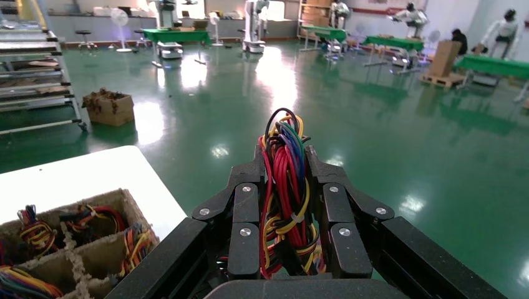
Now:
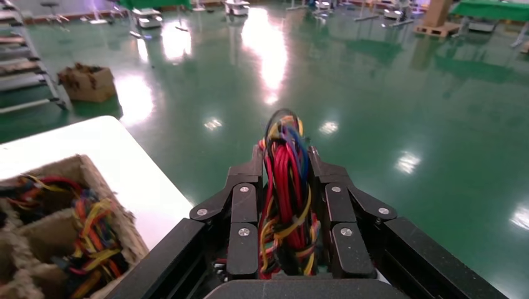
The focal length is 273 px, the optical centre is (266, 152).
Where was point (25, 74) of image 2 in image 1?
[54, 96]
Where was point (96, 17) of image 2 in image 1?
[122, 46]
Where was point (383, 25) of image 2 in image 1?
[391, 72]
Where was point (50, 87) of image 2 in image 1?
[75, 109]
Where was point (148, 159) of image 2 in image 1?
[165, 189]
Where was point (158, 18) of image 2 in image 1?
[179, 51]
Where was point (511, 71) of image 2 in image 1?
[514, 123]
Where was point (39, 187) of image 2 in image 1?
[93, 215]
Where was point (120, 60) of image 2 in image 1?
[140, 86]
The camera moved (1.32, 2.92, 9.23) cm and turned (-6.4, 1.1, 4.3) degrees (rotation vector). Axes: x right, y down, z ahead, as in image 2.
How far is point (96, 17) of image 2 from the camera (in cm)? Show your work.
In image 1: (122, 46)
Lens distortion: small
Corrected for the turn = (122, 46) rotated by (6.4, -1.1, -4.3) degrees = (99, 20)
Parallax in x = 99 − 96 = 3 px, too small to triangulate
Depth ≈ 594.1 cm
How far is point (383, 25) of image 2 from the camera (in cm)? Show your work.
In image 1: (391, 72)
Lens distortion: small
Corrected for the turn = (391, 72) rotated by (6.4, -1.1, -4.3) degrees = (382, 29)
Parallax in y = 29 − 25 = 4 px, too small to triangulate
Depth ≈ 636.8 cm
